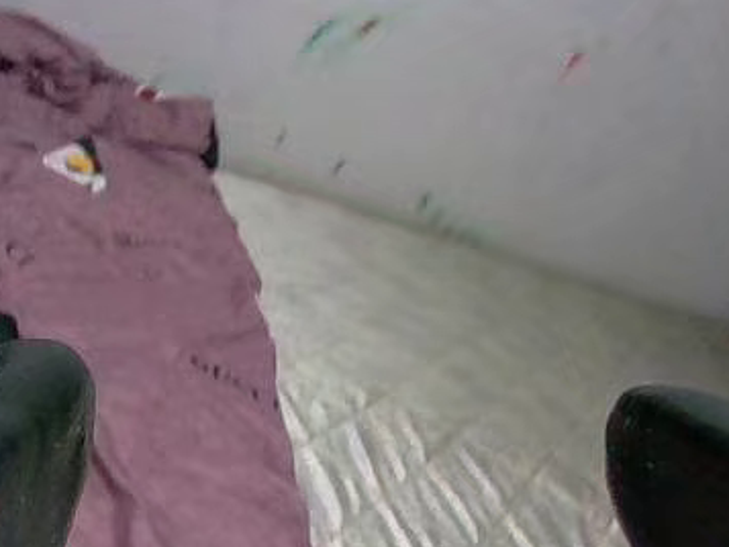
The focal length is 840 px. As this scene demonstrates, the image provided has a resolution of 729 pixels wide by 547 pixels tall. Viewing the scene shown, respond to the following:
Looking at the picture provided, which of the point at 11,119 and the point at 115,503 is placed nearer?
the point at 115,503

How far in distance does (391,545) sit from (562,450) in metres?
0.38

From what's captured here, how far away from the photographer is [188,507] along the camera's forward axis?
2.032 feet

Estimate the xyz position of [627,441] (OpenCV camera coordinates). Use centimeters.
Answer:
(3.2, 2.1, 10.2)

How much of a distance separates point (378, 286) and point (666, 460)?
1170mm

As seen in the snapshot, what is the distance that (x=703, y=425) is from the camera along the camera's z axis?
8.8 cm

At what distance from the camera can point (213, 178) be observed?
1.36 m

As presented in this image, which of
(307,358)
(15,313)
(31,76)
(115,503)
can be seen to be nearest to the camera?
(115,503)

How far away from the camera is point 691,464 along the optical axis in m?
0.09

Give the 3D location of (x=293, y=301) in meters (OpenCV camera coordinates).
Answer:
(-0.095, 0.037, 1.086)

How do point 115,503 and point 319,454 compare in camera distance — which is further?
point 319,454

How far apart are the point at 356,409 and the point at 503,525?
20.0 centimetres

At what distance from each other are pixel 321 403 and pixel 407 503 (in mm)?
153

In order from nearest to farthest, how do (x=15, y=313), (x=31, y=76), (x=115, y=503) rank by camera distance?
(x=115, y=503) → (x=15, y=313) → (x=31, y=76)

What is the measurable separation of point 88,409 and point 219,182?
4.224 ft

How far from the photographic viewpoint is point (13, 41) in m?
1.19

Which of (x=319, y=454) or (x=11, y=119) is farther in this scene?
(x=11, y=119)

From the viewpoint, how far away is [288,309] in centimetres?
105.5

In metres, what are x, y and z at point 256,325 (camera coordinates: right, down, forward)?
(-0.123, 0.059, 0.927)

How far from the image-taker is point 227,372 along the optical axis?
82.4 centimetres

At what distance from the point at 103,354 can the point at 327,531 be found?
264 millimetres

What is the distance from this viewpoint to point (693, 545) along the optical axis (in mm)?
86

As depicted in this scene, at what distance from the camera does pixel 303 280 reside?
115.7 centimetres
